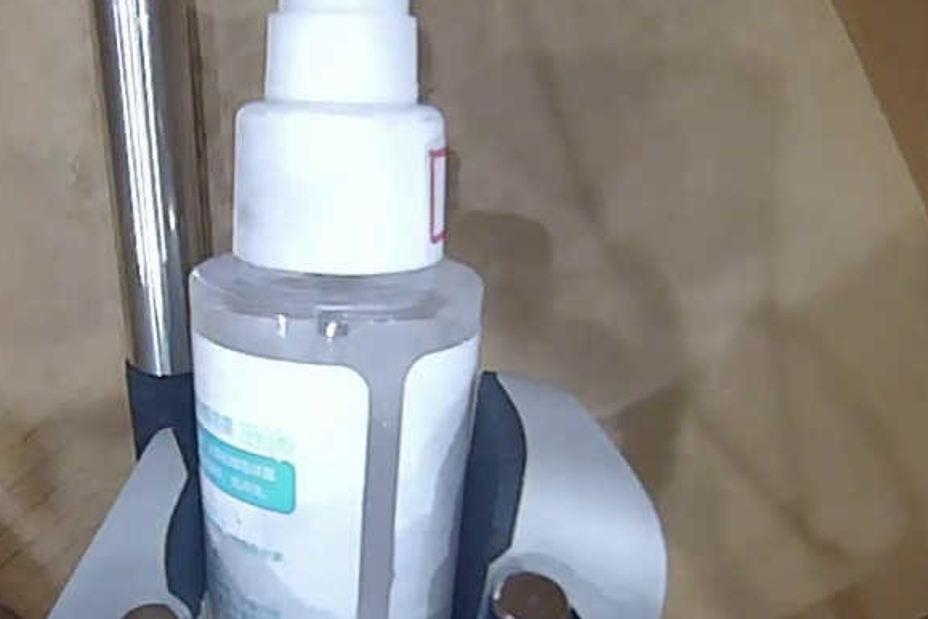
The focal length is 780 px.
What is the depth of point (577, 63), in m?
0.14
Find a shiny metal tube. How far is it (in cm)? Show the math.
Position in the image: (140, 34)
Endpoints: (95, 39), (197, 29)
Apparent span = sqrt((197 - 95)**2 + (39 - 29)**2) = 102 px
Physical span ~ 1.8 cm
Distance from the camera = focal length * physical span / apparent span = 780 * 1.8 / 102 = 13.8 cm
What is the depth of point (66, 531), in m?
0.18
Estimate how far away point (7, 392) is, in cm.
16.9
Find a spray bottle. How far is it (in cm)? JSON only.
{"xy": [330, 308], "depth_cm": 8.8}
